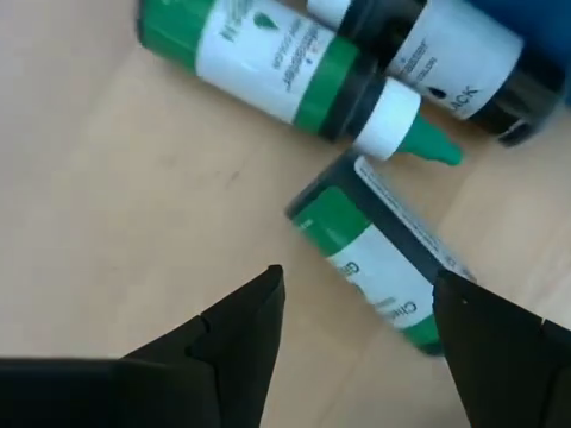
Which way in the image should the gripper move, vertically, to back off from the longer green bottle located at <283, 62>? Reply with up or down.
down

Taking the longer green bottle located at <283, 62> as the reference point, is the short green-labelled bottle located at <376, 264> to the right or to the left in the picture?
right

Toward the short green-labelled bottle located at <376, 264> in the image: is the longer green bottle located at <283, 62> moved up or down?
down

